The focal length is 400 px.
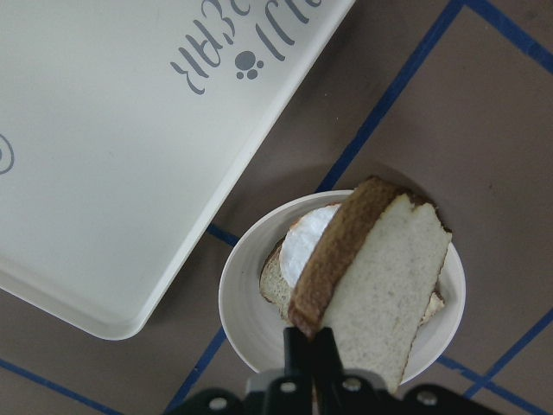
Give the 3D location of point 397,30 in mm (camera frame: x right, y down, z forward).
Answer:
(83, -123, 277)

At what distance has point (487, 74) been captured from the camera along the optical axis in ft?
0.936

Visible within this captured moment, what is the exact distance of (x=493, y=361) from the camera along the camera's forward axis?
374mm

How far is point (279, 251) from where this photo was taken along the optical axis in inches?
12.71

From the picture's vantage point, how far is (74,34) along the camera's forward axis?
28.1 cm

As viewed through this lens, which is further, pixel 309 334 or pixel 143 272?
pixel 143 272

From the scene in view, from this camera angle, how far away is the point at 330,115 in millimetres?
298

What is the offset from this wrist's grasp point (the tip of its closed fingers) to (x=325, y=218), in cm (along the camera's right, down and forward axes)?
(2.4, -5.1, 14.1)

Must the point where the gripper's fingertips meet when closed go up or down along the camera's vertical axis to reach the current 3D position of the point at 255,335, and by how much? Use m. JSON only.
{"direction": "down", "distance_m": 0.052}

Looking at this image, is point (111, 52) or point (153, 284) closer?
point (111, 52)

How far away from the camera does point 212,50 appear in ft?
0.926

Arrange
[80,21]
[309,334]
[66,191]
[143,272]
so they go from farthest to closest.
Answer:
[143,272] → [66,191] → [80,21] → [309,334]

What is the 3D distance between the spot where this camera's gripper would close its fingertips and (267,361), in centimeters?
20.6

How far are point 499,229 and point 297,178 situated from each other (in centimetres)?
17.1

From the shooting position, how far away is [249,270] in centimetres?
33.6

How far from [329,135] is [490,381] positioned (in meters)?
0.287

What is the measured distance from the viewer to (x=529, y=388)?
0.385m

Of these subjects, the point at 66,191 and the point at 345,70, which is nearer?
the point at 345,70

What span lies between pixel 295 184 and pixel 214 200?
65 mm

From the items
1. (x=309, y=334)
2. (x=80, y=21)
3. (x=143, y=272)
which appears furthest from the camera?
(x=143, y=272)

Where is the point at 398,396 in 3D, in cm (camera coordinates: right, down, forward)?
(11.7, 18.2, 38.9)

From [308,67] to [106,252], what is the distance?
0.735 ft

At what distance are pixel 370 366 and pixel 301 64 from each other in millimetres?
205

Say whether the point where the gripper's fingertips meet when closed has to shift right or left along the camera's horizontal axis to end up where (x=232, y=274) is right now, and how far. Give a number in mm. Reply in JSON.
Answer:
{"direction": "left", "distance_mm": 48}

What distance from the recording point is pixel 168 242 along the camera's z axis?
0.336 meters

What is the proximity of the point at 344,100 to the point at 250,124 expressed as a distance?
0.234ft

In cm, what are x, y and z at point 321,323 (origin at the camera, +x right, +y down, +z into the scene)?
(1.6, 4.2, 14.8)
